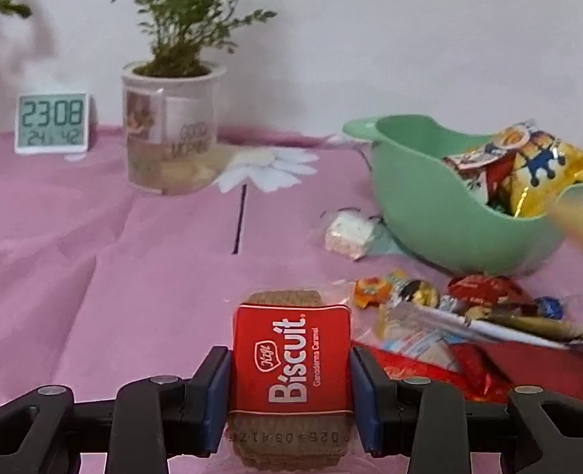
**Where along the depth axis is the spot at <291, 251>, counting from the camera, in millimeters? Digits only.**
414

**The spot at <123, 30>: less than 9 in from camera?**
no

